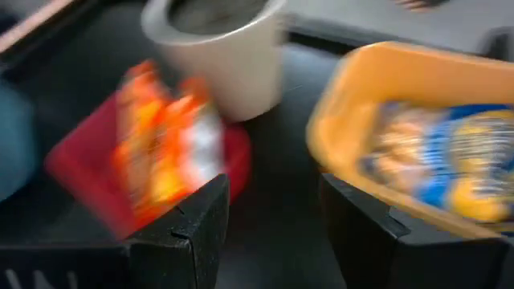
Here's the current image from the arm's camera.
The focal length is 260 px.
(1) Say left or right: where is the gripper relative to the blue-and-yellow noodle packet in the picture?
Solution: left
(2) Judging by the picture, is the gripper right of the yellow bin at pixel <389, 71> or left of it?
Solution: left
(3) From the yellow bin at pixel <389, 71>, which vertical direction in the image leads to the blue-and-yellow noodle packet? Say up or down.
Solution: down
